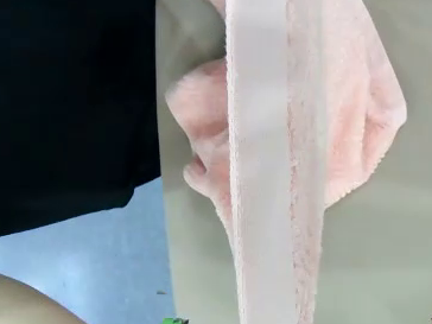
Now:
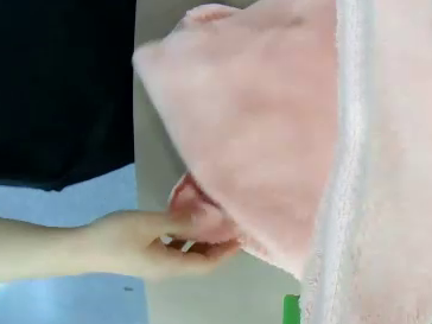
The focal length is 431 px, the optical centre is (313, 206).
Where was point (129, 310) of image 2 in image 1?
[163, 313]
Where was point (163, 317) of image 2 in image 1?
[189, 313]
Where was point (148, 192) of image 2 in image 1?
[174, 200]
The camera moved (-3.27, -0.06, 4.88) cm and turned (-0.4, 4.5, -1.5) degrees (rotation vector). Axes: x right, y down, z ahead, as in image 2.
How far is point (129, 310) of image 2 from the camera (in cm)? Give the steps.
Match in image 1: (163, 313)
Lens distortion: too large to triangulate
Depth ≈ 165.0 cm
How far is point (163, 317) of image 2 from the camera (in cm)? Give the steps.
Match in image 1: (189, 313)
Lens distortion: too large to triangulate
Depth ≈ 57.0 cm
